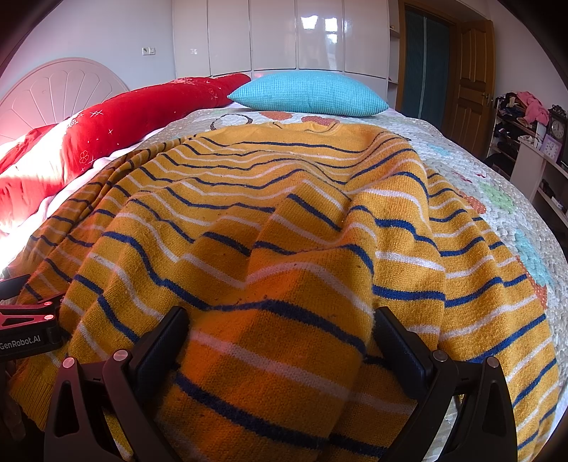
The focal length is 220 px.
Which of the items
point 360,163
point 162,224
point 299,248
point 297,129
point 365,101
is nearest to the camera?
point 299,248

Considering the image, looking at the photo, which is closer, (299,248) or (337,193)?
(299,248)

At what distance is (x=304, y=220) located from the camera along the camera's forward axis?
0.129 meters

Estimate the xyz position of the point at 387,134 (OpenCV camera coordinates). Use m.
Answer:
(0.107, -0.101, 0.194)

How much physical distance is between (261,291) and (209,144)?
0.949 feet

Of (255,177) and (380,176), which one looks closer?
(380,176)

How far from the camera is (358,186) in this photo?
17.9 cm

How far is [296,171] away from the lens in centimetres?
17.2

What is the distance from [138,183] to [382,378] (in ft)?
0.941

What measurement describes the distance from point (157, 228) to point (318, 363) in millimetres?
132

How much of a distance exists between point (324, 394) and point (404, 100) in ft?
10.715

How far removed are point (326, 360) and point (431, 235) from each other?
110mm

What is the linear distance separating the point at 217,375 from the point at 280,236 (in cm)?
7.6

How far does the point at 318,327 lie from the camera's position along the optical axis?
2.82 inches

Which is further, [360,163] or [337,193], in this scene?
[360,163]

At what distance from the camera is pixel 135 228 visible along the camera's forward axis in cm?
12.2

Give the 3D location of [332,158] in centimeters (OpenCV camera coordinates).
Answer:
(5.9, -8.7, 25.0)

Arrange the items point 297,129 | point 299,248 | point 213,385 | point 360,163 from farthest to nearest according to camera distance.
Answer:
point 297,129, point 360,163, point 299,248, point 213,385

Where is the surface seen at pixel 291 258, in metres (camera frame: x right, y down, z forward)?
(0.003, 0.012, 0.098)

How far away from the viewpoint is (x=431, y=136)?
0.430m

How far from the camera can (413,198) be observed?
0.123 meters

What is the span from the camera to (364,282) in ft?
0.294

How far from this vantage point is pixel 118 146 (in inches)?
17.63
